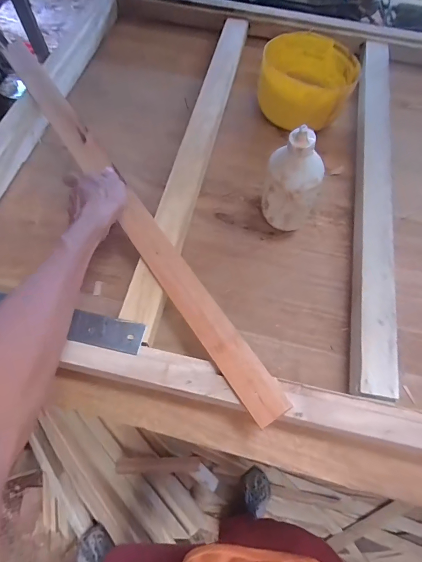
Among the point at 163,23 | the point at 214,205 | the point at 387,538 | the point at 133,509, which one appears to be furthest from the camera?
the point at 387,538

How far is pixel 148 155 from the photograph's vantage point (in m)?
0.59

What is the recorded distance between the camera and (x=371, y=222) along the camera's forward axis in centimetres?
49.4

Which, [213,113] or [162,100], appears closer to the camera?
[213,113]

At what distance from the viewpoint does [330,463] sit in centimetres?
39.2

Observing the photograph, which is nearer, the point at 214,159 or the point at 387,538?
the point at 214,159

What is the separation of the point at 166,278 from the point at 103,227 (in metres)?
0.10

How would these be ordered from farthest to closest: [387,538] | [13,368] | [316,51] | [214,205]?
[387,538] > [316,51] > [214,205] > [13,368]

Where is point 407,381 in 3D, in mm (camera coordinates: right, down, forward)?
(253, 129, 436)

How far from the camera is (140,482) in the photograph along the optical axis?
113.9 centimetres

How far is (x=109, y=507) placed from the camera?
113.0 cm

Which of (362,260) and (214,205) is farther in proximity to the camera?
(214,205)

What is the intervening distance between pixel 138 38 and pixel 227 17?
20.1 centimetres

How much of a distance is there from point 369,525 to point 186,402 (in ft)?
4.23

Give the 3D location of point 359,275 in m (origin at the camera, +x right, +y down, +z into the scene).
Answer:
(0.202, -0.007, 0.463)

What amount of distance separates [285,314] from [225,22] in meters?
0.67

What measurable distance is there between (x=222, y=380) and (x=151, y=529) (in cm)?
102.2

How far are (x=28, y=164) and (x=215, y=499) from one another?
50.07 inches

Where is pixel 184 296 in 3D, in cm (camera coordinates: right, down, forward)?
(-3.3, 2.0, 42.4)

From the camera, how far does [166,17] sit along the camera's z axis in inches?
29.85

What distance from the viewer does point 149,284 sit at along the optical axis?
1.440ft

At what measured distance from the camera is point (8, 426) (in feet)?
0.74

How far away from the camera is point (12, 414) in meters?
0.23
